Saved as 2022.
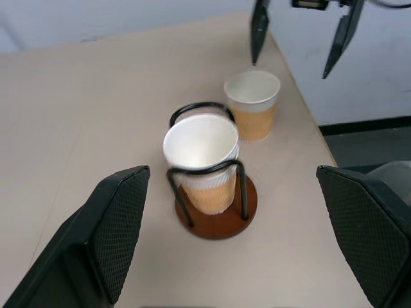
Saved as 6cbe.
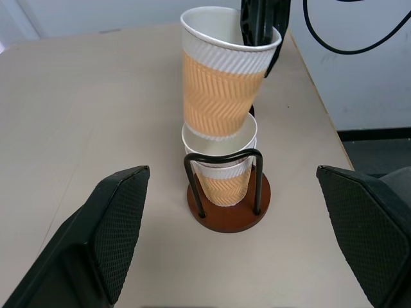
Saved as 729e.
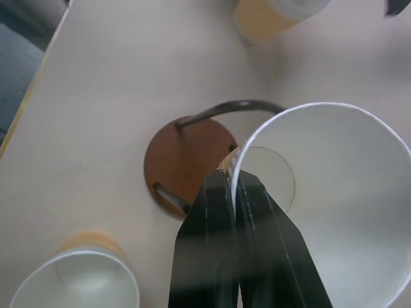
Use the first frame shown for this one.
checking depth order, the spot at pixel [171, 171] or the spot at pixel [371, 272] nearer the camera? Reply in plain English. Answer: It's the spot at pixel [371, 272].
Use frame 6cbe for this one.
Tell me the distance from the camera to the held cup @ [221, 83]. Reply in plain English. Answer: The camera is 18.3 cm from the held cup @ [221, 83].
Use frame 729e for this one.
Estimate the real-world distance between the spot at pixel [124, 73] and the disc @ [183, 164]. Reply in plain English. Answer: Roughly 10.7 cm.
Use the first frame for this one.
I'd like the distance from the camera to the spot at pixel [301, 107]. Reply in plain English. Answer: The spot at pixel [301, 107] sits about 40.6 cm away.
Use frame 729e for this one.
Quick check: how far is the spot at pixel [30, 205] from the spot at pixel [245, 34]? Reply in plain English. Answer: Looks like 27.5 cm.
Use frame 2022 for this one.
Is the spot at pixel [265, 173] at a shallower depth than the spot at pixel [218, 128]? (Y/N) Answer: N
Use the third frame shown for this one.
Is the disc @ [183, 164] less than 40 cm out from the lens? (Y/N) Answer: Y
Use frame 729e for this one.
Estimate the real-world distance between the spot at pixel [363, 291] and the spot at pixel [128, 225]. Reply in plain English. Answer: Around 20.2 cm.
